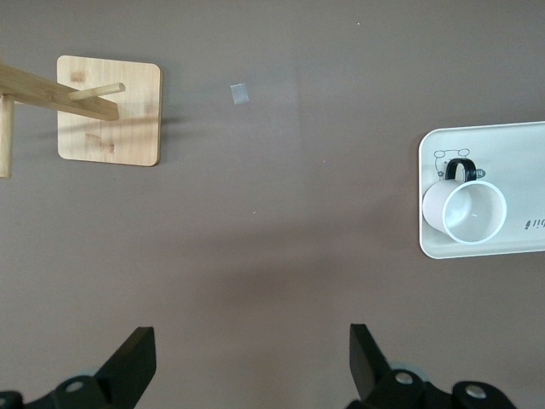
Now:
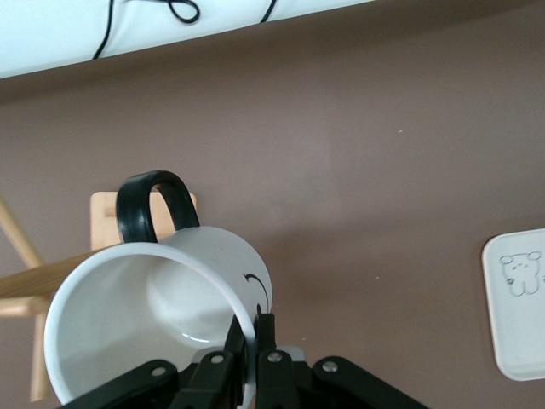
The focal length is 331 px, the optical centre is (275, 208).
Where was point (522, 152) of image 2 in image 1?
[466, 54]
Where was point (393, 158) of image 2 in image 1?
[349, 48]
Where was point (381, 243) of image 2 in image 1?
[330, 129]
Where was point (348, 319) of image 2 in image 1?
[295, 196]
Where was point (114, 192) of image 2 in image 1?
[80, 57]
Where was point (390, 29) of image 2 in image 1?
out of view
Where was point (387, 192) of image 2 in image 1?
[341, 82]
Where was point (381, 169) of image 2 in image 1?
[337, 59]
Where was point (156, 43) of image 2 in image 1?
out of view
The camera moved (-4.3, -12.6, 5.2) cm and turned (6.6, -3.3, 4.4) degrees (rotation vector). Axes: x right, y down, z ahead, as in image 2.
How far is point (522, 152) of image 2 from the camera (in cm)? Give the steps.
Match in image 1: (466, 54)
Lens distortion: small
Without the rotation = (466, 54) rotated by (-6.6, 3.3, -4.4) degrees = (471, 79)
Disparity in y = 79 − 152 = -73 px
Pixels from centre = 79 − 208 = -129 px
Depth = (focal length × move down − pixels from centre × move ahead) / disparity = (331 × (-12.6) − (-129) × 5.2) / (-73) = (-4170.6 − (-670.8)) / (-73) = -3499.8 / (-73) = 47.9 cm
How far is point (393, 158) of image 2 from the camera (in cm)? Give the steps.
Match in image 1: (349, 48)
Lens distortion: small
Without the rotation = (349, 48) rotated by (-6.6, 3.3, -4.4) degrees = (355, 85)
Disparity in y = 85 − 158 = -73 px
Pixels from centre = 85 − 208 = -123 px
Depth = (focal length × move down − pixels from centre × move ahead) / disparity = (331 × (-12.6) − (-123) × 5.2) / (-73) = (-4170.6 − (-639.6)) / (-73) = -3531 / (-73) = 48.4 cm
